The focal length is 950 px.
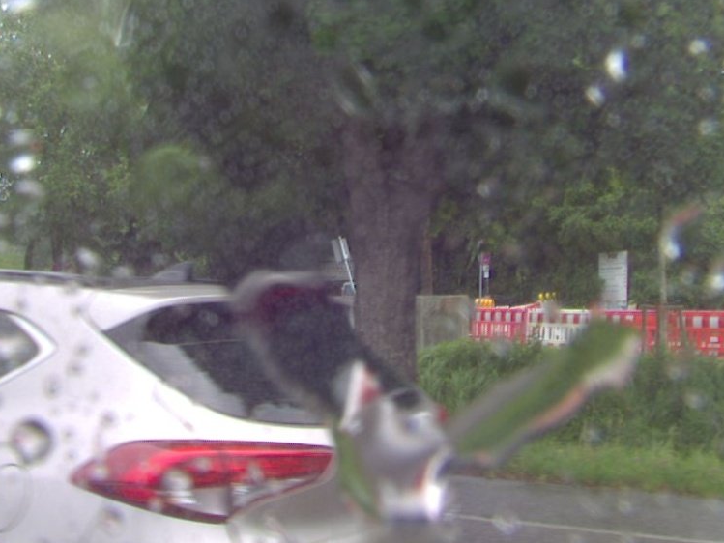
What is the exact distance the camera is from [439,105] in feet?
27.7

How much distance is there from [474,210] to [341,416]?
711 cm

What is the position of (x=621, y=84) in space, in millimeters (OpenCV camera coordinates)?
(2057, -1442, 7912)

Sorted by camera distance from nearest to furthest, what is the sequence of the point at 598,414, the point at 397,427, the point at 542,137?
1. the point at 397,427
2. the point at 542,137
3. the point at 598,414

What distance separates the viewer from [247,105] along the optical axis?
9.20 metres

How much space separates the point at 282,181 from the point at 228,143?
2.51 feet

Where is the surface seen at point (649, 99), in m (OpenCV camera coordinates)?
(2.32, -1.35, 8.05)

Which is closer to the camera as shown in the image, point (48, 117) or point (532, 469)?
point (532, 469)

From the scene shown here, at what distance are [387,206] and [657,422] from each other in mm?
6613

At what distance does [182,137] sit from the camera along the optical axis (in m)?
8.66

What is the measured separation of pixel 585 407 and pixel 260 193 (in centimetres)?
692

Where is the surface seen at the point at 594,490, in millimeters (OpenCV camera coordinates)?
(1831, 1672, 7654)

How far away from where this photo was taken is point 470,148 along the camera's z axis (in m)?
8.49

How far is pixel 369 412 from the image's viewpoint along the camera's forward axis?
2.73 metres

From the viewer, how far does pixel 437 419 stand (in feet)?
10.3

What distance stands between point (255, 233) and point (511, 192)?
41269 millimetres

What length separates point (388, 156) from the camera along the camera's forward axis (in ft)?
29.7

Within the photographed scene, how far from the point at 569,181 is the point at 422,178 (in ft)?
4.28

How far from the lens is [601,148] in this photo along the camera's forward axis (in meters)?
8.27

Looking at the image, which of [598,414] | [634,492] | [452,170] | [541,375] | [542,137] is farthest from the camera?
[541,375]

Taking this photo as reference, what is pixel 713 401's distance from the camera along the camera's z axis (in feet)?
44.2

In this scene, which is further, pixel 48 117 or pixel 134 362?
pixel 48 117
